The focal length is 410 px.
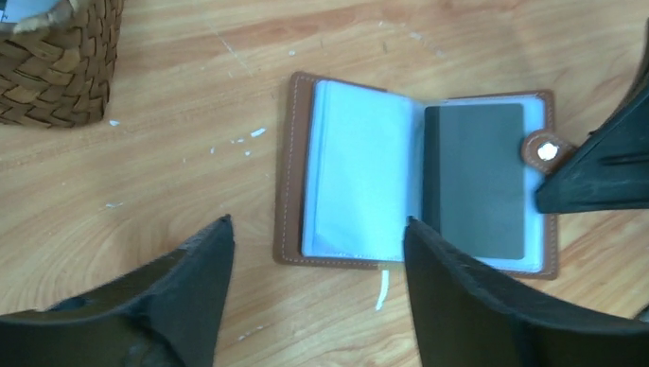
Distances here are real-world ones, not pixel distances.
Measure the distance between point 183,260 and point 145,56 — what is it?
0.146 meters

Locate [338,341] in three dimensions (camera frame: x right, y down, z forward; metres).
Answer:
(0.007, 0.082, 0.212)

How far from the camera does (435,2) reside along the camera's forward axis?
0.289 meters

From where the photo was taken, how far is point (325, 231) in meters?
0.210

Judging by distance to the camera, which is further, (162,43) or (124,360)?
(162,43)

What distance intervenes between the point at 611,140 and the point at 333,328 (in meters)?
0.165

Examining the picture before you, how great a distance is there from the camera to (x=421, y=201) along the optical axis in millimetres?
234

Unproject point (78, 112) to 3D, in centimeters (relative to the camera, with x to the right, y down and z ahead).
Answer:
(-10.6, -3.1, 17.4)

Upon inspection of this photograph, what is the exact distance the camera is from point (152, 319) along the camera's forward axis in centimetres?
7.6

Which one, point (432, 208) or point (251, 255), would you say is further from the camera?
point (432, 208)

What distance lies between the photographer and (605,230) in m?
0.304

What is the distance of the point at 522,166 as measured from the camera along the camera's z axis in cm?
21.5

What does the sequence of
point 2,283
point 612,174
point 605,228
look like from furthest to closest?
point 605,228
point 612,174
point 2,283

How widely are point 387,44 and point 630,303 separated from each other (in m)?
0.257

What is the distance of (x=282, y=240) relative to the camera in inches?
8.26

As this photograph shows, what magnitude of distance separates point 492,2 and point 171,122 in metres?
0.256

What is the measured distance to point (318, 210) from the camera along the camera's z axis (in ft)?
0.689
